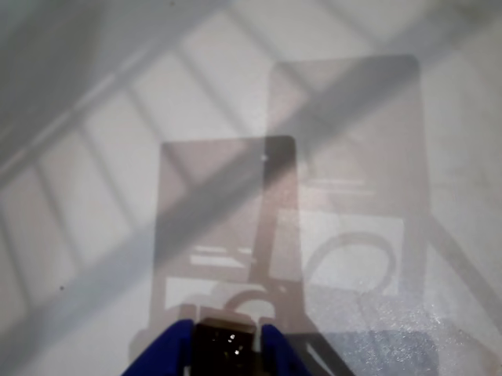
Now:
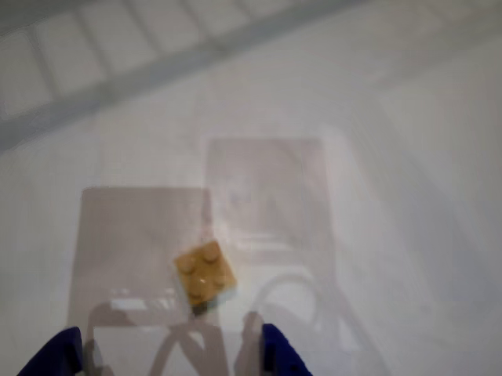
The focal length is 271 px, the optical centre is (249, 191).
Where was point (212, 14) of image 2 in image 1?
out of view
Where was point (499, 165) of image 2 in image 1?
out of view
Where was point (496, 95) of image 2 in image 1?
out of view
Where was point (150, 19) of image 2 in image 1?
out of view
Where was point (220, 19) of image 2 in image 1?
out of view
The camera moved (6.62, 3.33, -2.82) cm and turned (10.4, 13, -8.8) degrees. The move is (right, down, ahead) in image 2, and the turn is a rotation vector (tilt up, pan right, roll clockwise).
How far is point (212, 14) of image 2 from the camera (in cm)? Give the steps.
Same point in image 1: out of view, so can't triangulate
Depth ≈ 16.1 cm
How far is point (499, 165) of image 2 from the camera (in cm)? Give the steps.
Same point in image 1: out of view, so can't triangulate
Depth ≈ 13.5 cm
